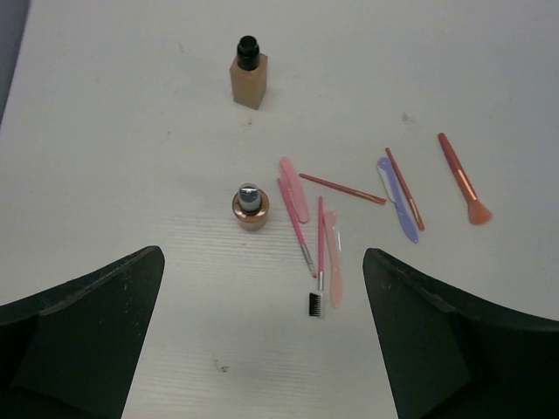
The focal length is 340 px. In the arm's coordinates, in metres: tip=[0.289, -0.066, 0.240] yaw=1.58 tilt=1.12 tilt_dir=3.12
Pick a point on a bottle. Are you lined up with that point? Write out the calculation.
Bottle: at (249, 67)
Spot straight below the gripper: (256, 279)
Offset right in the image ≈ -0.012 m
Offset up in the image ≈ 0.203 m
Image right, in the arm's axes = (cos(yaw), sin(yaw)) = (cos(1.58), sin(1.58)) = (-0.009, 1.000)
Image up, in the arm's axes = (-sin(yaw), cos(yaw)) = (-1.000, -0.009)
Move = offset right × image right + offset up × image up = -0.012 × (-0.009, 1.000) + 0.203 × (-1.000, -0.009) = (-0.203, -0.014) m
New position = tip + move = (0.289, -0.066) + (-0.203, -0.014) = (0.086, -0.080) m
Distance to move = √((-0.203)² + (-0.014)²) = 0.203 m
Lined up (within 0.02 m)? 0.203 ≥ 0.02, so no
